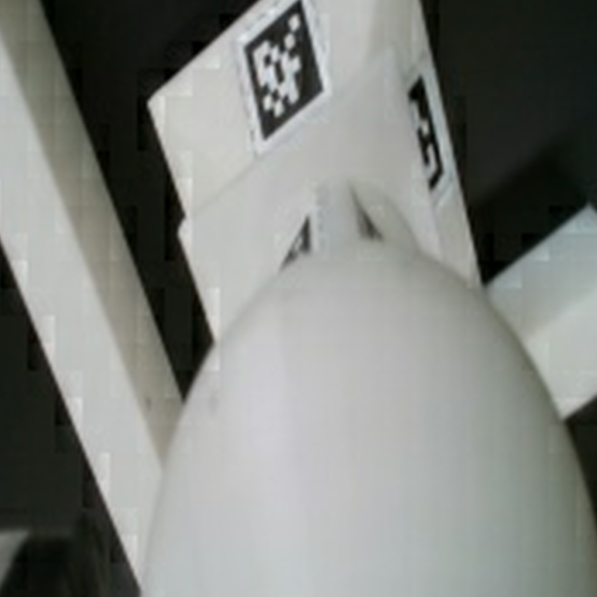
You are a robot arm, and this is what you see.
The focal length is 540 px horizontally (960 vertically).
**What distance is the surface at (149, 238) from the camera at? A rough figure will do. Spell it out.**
nineteen centimetres

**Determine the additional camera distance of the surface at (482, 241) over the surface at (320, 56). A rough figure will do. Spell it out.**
three centimetres

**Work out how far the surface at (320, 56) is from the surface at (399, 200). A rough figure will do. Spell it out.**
five centimetres

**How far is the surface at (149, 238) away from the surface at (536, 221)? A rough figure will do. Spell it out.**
fourteen centimetres

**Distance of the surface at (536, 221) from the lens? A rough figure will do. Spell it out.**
nineteen centimetres

